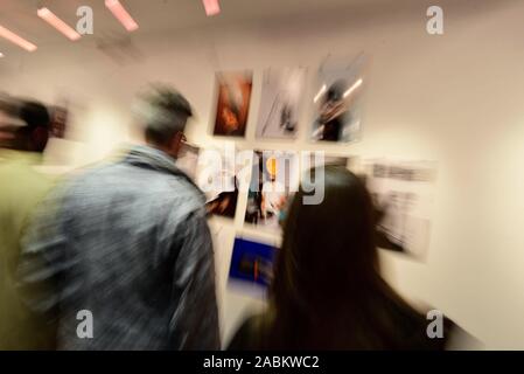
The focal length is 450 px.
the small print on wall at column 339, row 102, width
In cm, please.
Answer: roughly 24.3 cm
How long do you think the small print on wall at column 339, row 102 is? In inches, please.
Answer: Approximately 15.8 in.
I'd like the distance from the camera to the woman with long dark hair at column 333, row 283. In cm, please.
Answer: Somewhere near 121.1 cm.
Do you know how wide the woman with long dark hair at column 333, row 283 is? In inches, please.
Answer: It's about 19.7 in across.
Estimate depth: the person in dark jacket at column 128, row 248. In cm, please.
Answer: 142.5 cm from the camera.
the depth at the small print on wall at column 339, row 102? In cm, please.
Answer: 229.0 cm.
